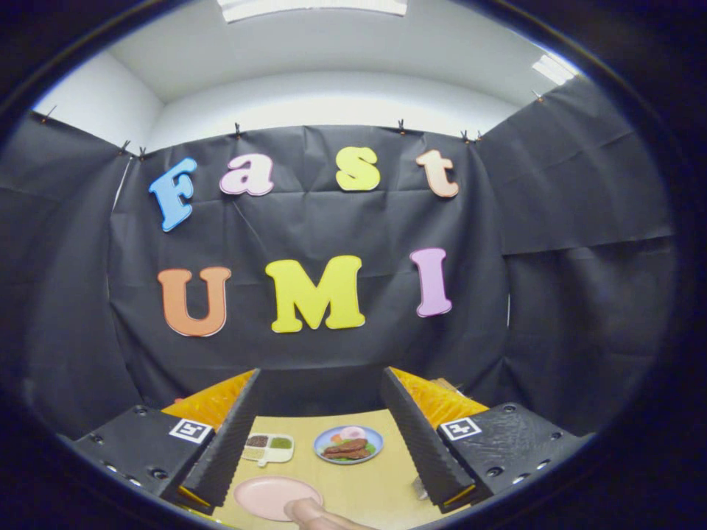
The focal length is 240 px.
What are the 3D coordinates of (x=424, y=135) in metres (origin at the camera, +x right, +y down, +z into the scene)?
(0.386, -0.750, 0.997)

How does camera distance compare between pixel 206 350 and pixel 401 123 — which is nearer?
pixel 206 350

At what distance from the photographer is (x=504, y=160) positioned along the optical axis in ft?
2.721

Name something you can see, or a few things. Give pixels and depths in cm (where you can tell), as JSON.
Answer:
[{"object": "blue food plate", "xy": [349, 444], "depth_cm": 49.9}, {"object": "sauce dish", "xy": [267, 447]}, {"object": "table", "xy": [360, 489]}, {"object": "pink plate", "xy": [275, 495]}]

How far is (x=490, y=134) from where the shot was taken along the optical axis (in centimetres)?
85.4

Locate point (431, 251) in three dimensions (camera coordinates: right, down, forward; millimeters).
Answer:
(316, -63, 917)

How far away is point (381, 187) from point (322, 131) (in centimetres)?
41.5

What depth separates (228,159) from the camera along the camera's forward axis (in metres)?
0.830

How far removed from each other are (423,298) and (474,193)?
0.625m

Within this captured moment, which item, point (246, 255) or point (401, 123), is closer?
point (246, 255)

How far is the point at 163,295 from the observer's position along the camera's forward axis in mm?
710

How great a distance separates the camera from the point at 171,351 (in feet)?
2.252

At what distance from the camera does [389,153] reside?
95.4cm

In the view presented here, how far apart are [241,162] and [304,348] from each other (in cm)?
90.9

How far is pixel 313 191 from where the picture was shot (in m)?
0.872

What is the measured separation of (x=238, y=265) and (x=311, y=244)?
28.2 centimetres

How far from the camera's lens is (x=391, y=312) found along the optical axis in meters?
0.871

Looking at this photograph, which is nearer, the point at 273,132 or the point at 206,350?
the point at 206,350
